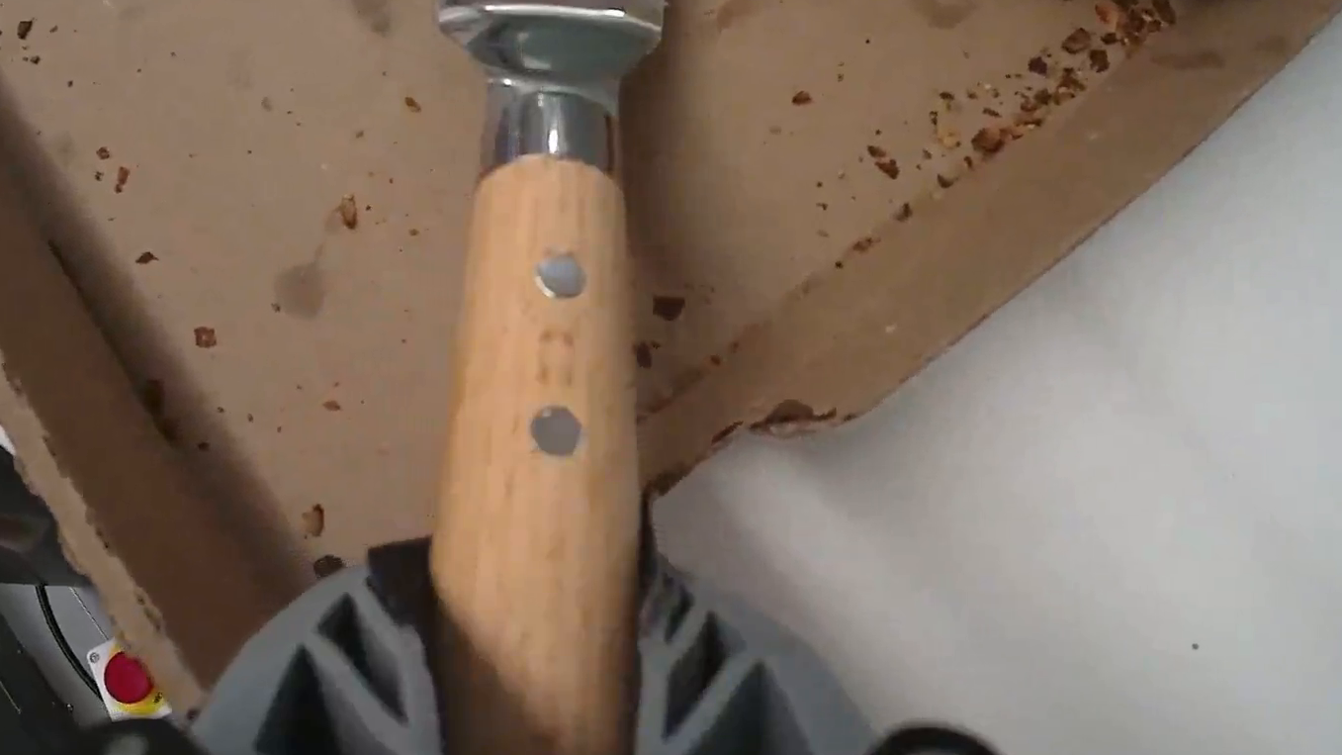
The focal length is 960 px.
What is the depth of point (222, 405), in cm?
17.3
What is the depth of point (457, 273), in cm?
17.9
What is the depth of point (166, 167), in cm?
18.8
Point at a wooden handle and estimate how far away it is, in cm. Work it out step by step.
Position in the image: (537, 518)
Edges: (443, 615), (634, 619)
Size in pixels = sqrt((634 - 443)^2 + (619 - 615)^2) = 191 px
Real size ≈ 1.9 cm
Distance from the camera = focal length * real size / size in pixels = 960 * 1.9 / 191 = 9.5 cm
